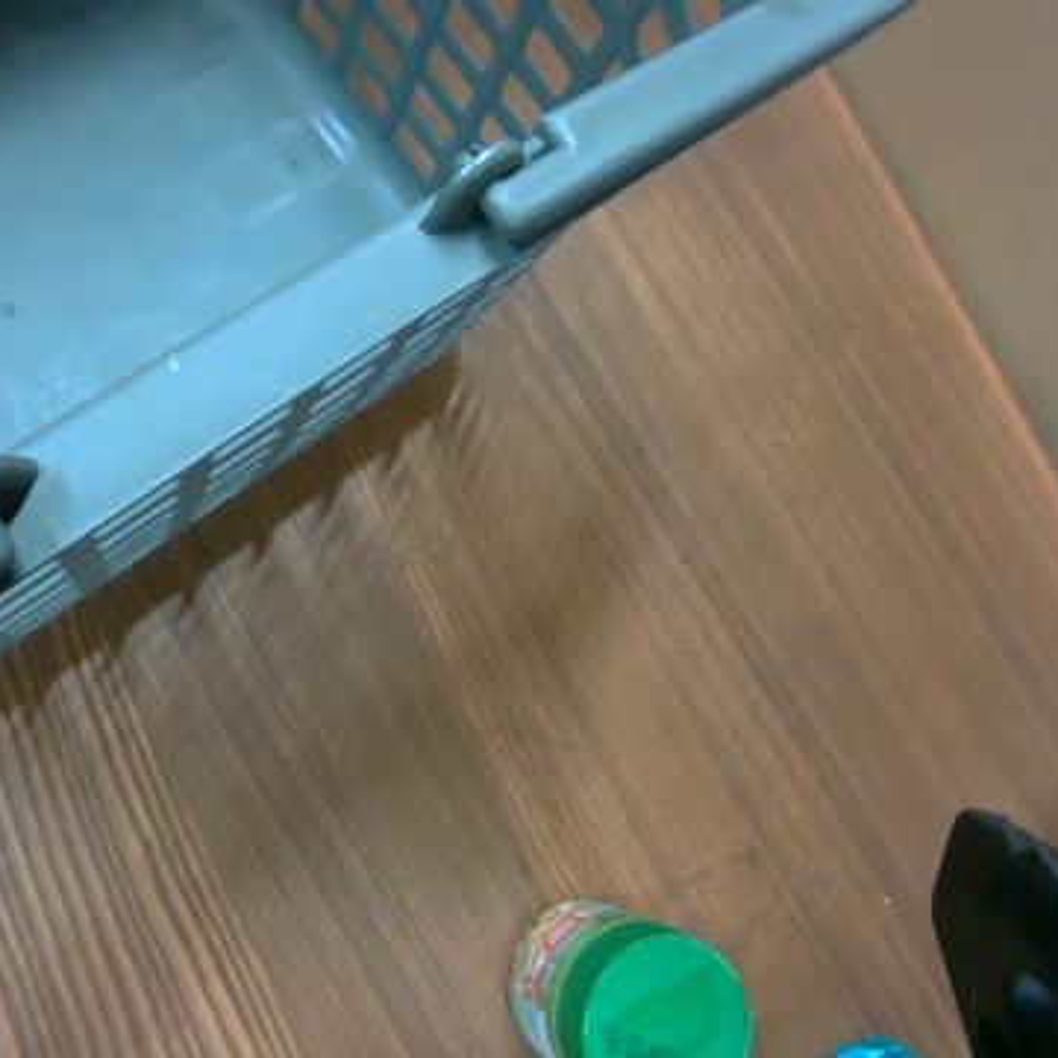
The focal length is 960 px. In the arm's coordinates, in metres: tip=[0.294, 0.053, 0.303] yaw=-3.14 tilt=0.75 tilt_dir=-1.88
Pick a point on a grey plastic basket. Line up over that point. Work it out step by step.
Grey plastic basket: at (33, 245)
Spot straight below the gripper: (245, 795)
Gap right in the picture ~ -0.102 m
Gap up in the picture ~ 0.216 m
Picture right, in the arm's axes = (cos(yaw), sin(yaw)) = (cos(-3.14), sin(-3.14)) = (-1.000, -0.002)
Picture up, in the arm's axes = (-sin(yaw), cos(yaw)) = (0.002, -1.000)
Move = gap right * picture right + gap up * picture up = -0.102 * (-1.000, -0.002) + 0.216 * (0.002, -1.000) = (0.102, -0.216) m
New position = tip + move = (0.294, 0.053) + (0.102, -0.216) = (0.396, -0.163) m
Length of the move = sqrt(0.102**2 + (-0.216)**2) = 0.239 m
Lined up to begin with (within 0.02 m)? 0.239 >= 0.02, so no
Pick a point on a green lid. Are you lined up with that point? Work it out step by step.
Green lid: at (668, 1003)
Spot straight below the gripper: (245, 795)
Gap right in the picture ~ 0.145 m
Gap up in the picture ~ -0.069 m
Picture right, in the arm's axes = (cos(yaw), sin(yaw)) = (cos(-3.14), sin(-3.14)) = (-1.000, -0.002)
Picture up, in the arm's axes = (-sin(yaw), cos(yaw)) = (0.002, -1.000)
Move = gap right * picture right + gap up * picture up = 0.145 * (-1.000, -0.002) + (-0.069) * (0.002, -1.000) = (-0.145, 0.069) m
New position = tip + move = (0.294, 0.053) + (-0.145, 0.069) = (0.149, 0.122) m
Length of the move = sqrt((-0.145)**2 + 0.069**2) = 0.161 m
Lined up (within 0.02 m)? 0.161 >= 0.02, so no
